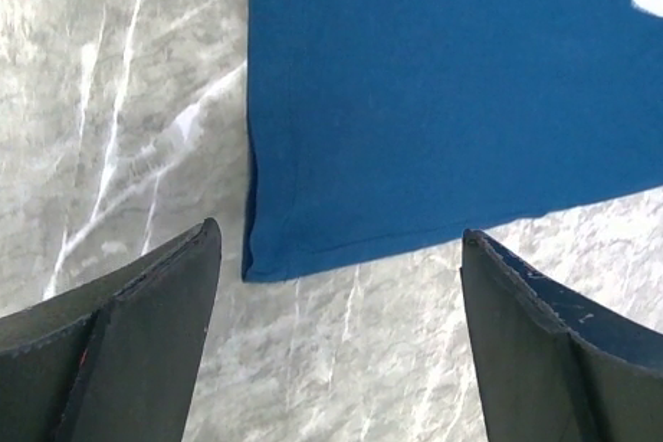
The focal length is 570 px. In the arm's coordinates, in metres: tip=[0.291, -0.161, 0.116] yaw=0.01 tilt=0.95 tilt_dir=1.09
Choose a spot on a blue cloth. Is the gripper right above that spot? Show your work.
Blue cloth: at (460, 68)
Going straight down, the gripper lands at: (213, 195)
Offset right in the picture ≈ 0.132 m
Offset up in the picture ≈ 0.060 m
Picture right, in the arm's axes = (cos(yaw), sin(yaw)) = (cos(0.01), sin(0.01)) = (1.000, 0.010)
Picture up, in the arm's axes = (-sin(yaw), cos(yaw)) = (-0.010, 1.000)
Move = offset right × picture right + offset up × picture up = 0.132 × (1.000, 0.010) + 0.060 × (-0.010, 1.000) = (0.131, 0.061) m
Goal = tip + move = (0.291, -0.161) + (0.131, 0.061) = (0.422, -0.100) m
Distance to move = √(0.131² + 0.061²) = 0.145 m
Lined up (within 0.02 m)? 0.145 ≥ 0.02, so no
